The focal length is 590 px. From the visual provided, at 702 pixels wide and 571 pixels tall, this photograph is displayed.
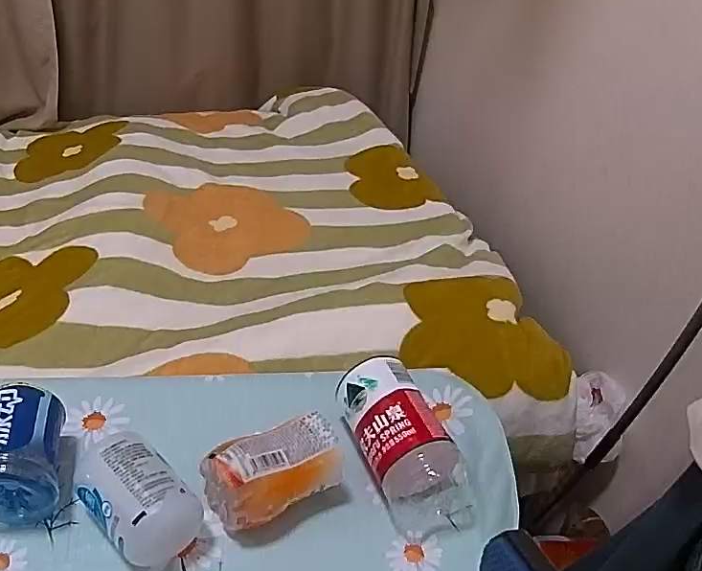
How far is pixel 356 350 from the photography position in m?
0.688

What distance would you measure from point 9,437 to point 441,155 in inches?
51.76

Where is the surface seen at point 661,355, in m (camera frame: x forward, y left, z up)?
(0.810, -0.481, -0.088)

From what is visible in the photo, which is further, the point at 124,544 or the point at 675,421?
the point at 675,421

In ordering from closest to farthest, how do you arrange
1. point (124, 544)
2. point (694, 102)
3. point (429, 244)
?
1. point (124, 544)
2. point (694, 102)
3. point (429, 244)

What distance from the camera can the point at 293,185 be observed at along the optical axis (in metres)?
1.160

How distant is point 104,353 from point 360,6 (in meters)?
1.219

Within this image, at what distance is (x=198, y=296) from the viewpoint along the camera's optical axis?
84.7cm

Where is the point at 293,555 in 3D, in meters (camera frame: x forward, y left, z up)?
(0.363, 0.034, -0.179)

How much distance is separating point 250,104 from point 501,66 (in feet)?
2.492

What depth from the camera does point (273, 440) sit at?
373 mm

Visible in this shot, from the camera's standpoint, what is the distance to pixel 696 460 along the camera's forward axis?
0.351m

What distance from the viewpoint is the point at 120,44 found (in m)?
1.396

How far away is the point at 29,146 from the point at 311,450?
3.969 ft

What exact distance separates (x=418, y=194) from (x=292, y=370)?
1.956 ft

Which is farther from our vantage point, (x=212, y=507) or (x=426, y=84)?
(x=426, y=84)

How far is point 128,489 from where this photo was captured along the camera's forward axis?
0.320m

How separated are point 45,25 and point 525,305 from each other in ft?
4.069

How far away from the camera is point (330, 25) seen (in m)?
1.582

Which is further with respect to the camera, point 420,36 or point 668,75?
point 420,36

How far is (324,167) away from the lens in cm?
123.9

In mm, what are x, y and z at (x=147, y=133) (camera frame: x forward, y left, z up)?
(1229, 438, 349)

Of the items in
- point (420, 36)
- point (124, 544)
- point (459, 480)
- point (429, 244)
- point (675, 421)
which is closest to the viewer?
point (124, 544)
